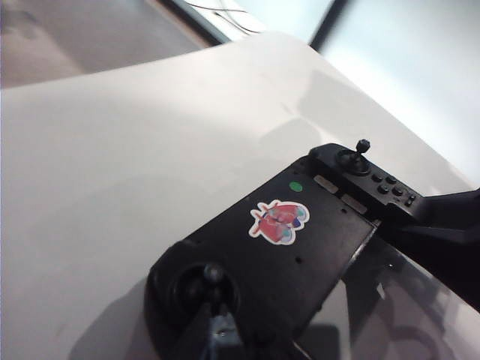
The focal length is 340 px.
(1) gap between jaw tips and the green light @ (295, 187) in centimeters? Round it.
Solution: About 17 cm
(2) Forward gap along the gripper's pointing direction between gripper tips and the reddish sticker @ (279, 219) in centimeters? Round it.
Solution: About 12 cm
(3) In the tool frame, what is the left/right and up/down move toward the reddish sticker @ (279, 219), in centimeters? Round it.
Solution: 3 cm to the right; 5 cm down
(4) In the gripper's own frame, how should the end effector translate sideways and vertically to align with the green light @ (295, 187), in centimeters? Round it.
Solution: 4 cm to the right; 5 cm down
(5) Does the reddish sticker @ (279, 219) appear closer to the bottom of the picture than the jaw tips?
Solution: No
